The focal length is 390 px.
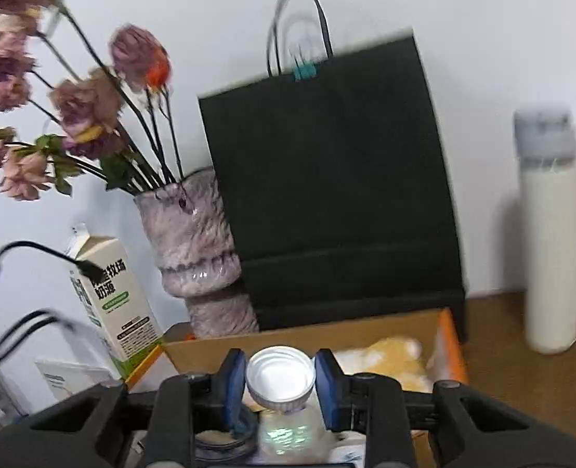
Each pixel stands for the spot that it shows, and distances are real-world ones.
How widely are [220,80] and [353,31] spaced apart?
7.36 inches

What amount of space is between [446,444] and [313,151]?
1.122 feet

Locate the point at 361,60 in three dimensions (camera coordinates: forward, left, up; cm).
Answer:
(33.3, -6.9, 16.4)

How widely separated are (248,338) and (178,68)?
379 millimetres

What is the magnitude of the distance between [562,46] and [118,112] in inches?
20.18

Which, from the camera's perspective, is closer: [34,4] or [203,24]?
[34,4]

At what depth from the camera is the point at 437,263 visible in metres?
0.369

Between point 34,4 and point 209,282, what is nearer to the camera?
point 34,4

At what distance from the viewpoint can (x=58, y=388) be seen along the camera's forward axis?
3.394 ft

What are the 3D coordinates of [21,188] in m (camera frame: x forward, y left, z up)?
(0.383, 0.319, 0.062)

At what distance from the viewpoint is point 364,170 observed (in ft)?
1.214

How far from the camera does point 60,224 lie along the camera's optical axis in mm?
735

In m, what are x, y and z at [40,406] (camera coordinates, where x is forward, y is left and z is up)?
(1.192, 0.986, -0.664)

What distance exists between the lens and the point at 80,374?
93.2 cm

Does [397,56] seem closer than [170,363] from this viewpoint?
Yes

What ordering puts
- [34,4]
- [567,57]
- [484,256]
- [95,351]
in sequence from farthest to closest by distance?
[95,351], [484,256], [567,57], [34,4]

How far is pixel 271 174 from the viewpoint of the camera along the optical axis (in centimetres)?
41.1

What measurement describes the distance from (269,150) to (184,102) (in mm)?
195

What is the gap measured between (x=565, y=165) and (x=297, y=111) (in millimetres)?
261

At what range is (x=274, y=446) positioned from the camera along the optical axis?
268mm

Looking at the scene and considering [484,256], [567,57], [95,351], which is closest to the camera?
[567,57]

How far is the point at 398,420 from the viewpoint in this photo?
0.235 ft

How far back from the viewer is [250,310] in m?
0.529
